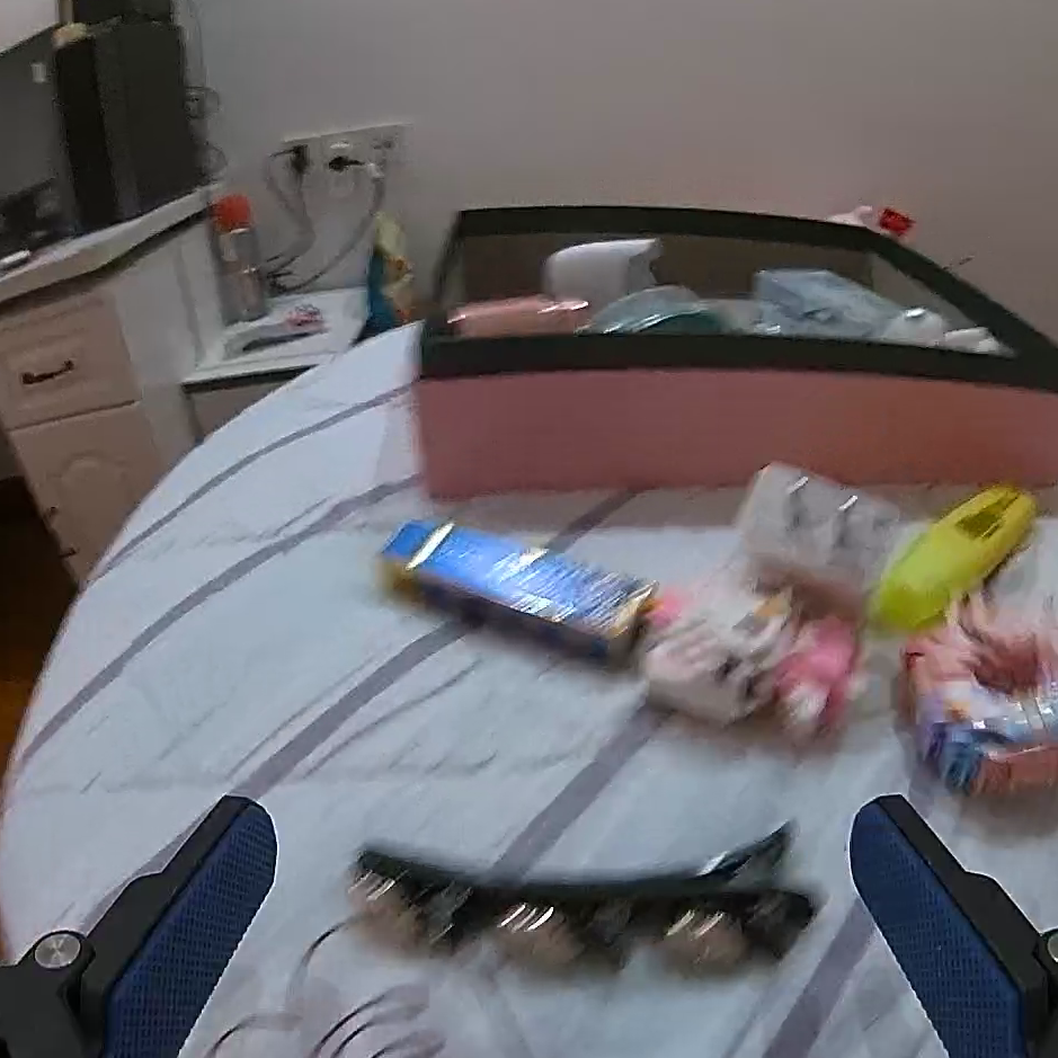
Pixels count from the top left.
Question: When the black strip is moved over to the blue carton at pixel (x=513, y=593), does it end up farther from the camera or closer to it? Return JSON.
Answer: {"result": "farther"}

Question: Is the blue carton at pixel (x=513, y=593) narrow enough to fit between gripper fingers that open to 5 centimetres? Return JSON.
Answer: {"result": true}

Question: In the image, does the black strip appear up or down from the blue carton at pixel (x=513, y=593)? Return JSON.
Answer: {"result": "down"}

